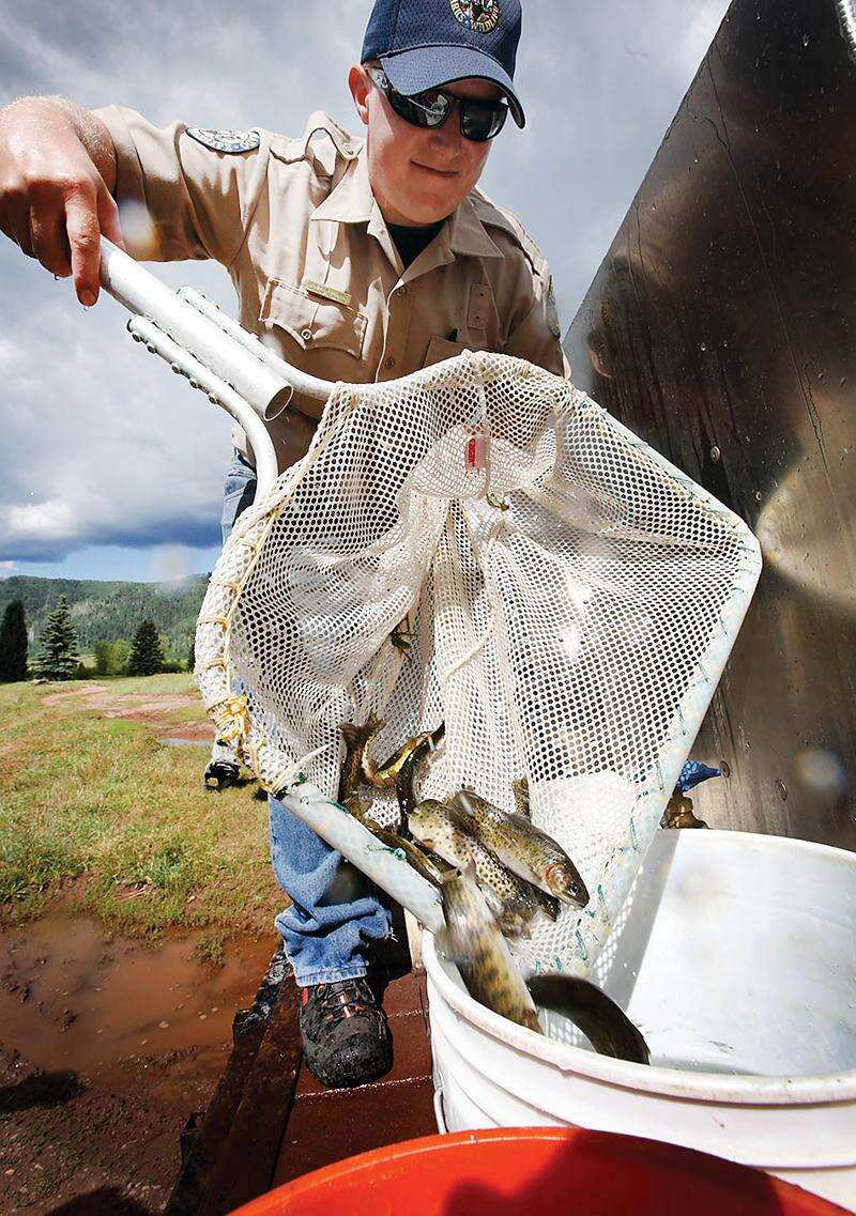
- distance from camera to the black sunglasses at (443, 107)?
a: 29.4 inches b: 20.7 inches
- a: 29.4 inches
